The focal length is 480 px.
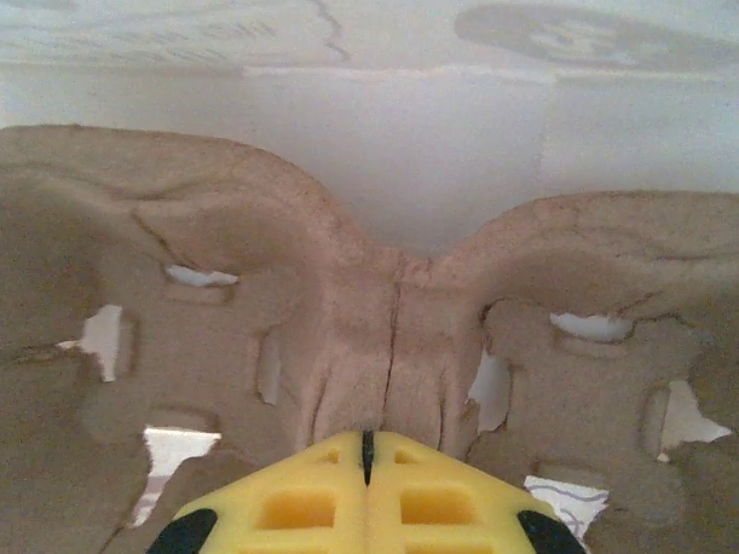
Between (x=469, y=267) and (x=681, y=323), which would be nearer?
(x=469, y=267)

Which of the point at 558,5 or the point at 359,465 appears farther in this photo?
the point at 558,5

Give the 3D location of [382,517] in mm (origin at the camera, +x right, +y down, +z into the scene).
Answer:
(2, 31, 62)

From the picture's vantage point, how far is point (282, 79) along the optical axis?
0.117m

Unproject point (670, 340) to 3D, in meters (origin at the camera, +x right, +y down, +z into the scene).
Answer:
(0.077, 0.016, 0.121)

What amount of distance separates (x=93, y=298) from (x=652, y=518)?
16.2 cm

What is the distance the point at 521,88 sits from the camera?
116mm

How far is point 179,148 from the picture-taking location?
0.092 m

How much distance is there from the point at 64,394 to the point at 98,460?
0.067 ft

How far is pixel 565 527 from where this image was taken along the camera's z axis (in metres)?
0.059

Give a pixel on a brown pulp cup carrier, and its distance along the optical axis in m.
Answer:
[221,261], 0.118 m

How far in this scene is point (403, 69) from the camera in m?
0.115

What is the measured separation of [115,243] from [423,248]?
0.263ft

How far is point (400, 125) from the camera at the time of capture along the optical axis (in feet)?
0.393

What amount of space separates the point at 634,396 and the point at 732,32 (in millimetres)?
90

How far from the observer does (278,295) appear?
123 millimetres

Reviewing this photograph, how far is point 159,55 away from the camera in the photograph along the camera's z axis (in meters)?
0.116
